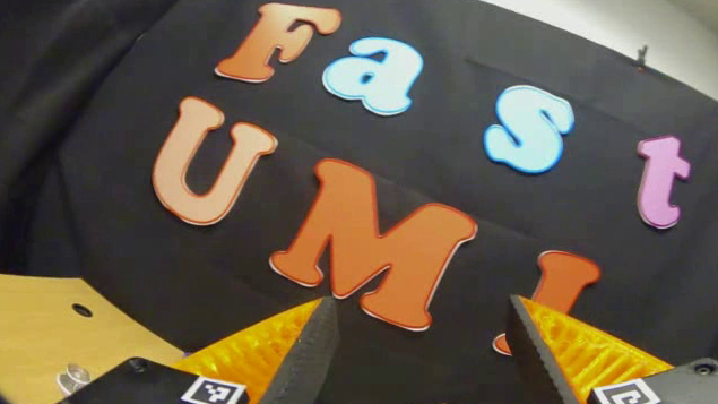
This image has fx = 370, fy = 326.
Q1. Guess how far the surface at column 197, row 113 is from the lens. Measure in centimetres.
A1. 83.9 centimetres

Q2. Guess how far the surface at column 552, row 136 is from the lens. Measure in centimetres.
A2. 73.3 centimetres

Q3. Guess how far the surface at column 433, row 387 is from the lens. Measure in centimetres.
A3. 62.4 centimetres

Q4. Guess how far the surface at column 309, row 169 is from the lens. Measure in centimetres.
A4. 78.6 centimetres

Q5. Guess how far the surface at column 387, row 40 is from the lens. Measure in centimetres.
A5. 86.0 centimetres

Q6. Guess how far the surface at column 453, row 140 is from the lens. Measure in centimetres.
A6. 77.0 centimetres

